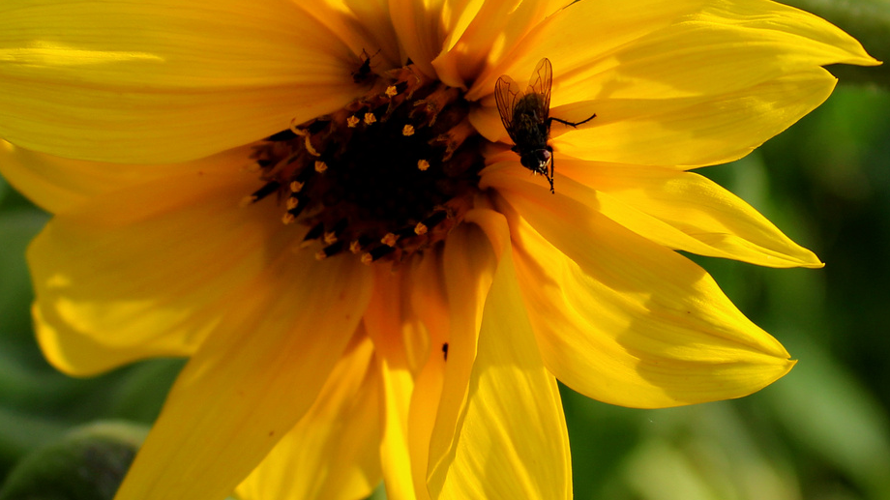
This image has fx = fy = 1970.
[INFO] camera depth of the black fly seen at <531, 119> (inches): 6.8
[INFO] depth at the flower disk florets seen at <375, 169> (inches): 7.3
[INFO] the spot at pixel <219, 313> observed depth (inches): 7.1
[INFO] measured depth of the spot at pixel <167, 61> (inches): 6.6
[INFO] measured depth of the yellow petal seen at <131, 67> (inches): 6.5
